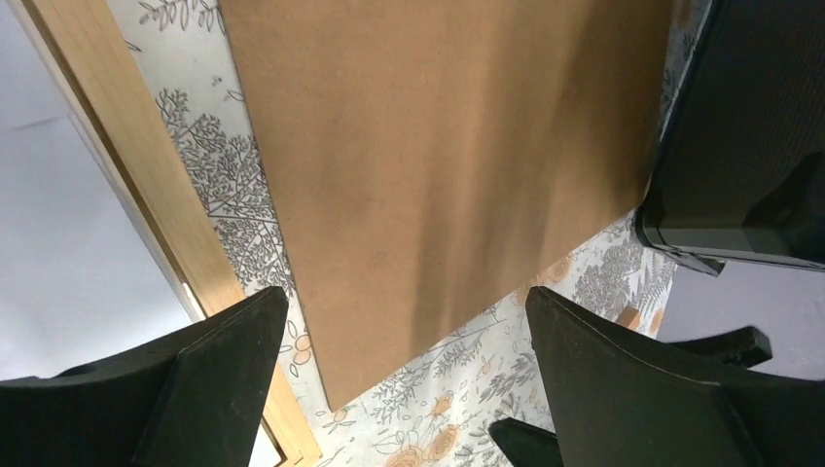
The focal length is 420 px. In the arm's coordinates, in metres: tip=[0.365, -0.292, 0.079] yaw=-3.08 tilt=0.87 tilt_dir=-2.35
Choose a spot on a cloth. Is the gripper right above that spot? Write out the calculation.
Cloth: at (214, 165)
Where the gripper would land: (318, 243)
Error right in the picture ~ -0.040 m
Error up in the picture ~ 0.041 m
Picture right, in the arm's axes = (cos(yaw), sin(yaw)) = (cos(-3.08), sin(-3.08)) = (-0.998, -0.062)
Picture up, in the arm's axes = (-sin(yaw), cos(yaw)) = (0.062, -0.998)
Move = error right * picture right + error up * picture up = -0.040 * (-0.998, -0.062) + 0.041 * (0.062, -0.998) = (0.042, -0.038) m
Goal = tip + move = (0.365, -0.292) + (0.042, -0.038) = (0.407, -0.330) m
Distance to move = sqrt(0.042**2 + (-0.038)**2) = 0.057 m
Lined up (within 0.02 m)? 0.057 >= 0.02, so no
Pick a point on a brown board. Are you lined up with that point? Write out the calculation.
Brown board: at (438, 145)
Where the gripper would land: (318, 243)
Error right in the picture ~ 0.075 m
Error up in the picture ~ 0.039 m
Picture right, in the arm's axes = (cos(yaw), sin(yaw)) = (cos(-3.08), sin(-3.08)) = (-0.998, -0.062)
Picture up, in the arm's axes = (-sin(yaw), cos(yaw)) = (0.062, -0.998)
Move = error right * picture right + error up * picture up = 0.075 * (-0.998, -0.062) + 0.039 * (0.062, -0.998) = (-0.072, -0.044) m
Goal = tip + move = (0.365, -0.292) + (-0.072, -0.044) = (0.293, -0.336) m
Distance to move = sqrt((-0.072)**2 + (-0.044)**2) = 0.084 m
Lined up (within 0.02 m)? 0.084 >= 0.02, so no
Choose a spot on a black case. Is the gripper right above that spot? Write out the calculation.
Black case: at (749, 126)
Where the gripper would land: (318, 243)
Error right in the picture ~ 0.289 m
Error up in the picture ~ 0.046 m
Picture right, in the arm's axes = (cos(yaw), sin(yaw)) = (cos(-3.08), sin(-3.08)) = (-0.998, -0.062)
Picture up, in the arm's axes = (-sin(yaw), cos(yaw)) = (0.062, -0.998)
Move = error right * picture right + error up * picture up = 0.289 * (-0.998, -0.062) + 0.046 * (0.062, -0.998) = (-0.286, -0.064) m
Goal = tip + move = (0.365, -0.292) + (-0.286, -0.064) = (0.079, -0.356) m
Distance to move = sqrt((-0.286)**2 + (-0.064)**2) = 0.293 m
Lined up (within 0.02 m)? 0.293 >= 0.02, so no
